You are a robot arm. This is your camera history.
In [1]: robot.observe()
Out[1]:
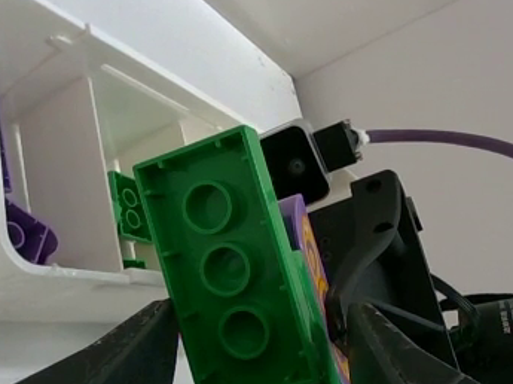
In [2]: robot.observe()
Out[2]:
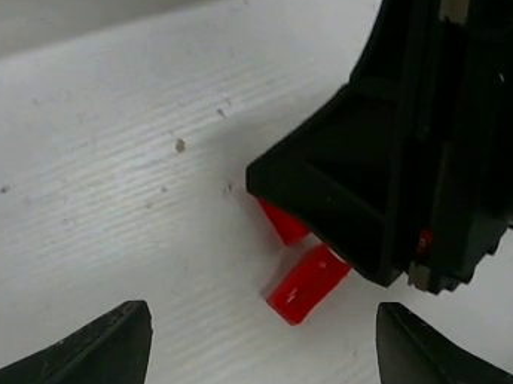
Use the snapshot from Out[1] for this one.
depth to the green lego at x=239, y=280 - 14 centimetres
